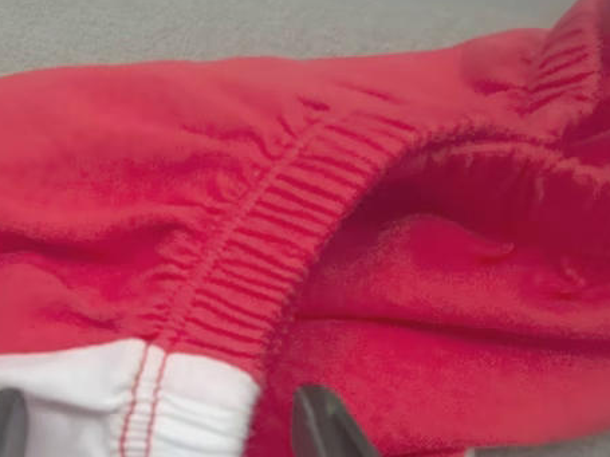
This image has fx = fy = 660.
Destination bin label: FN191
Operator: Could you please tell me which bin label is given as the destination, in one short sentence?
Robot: The destination bin label is FN191.
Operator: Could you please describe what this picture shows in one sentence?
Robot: It is a close-up of a red and white piece of clothing with a gathered elastic band, lying on a grey surface, with dark gripper tips visible at the bottom edge.
Operator: Depth to the spot at pixel (417, 335), please. Give it in m. Return JSON.
Robot: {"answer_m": 0.136}
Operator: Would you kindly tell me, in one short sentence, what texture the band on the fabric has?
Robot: The band is gathered into many small ridges and puckers.
Operator: Which is nearer to the camera, would you say: the shorts at pixel (46, 176) or the spot at pixel (195, 440)? Return JSON.
Robot: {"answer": "spot at pixel (195, 440)"}
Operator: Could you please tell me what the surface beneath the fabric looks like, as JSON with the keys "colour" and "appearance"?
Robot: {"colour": "grey", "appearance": "plain and finely speckled"}
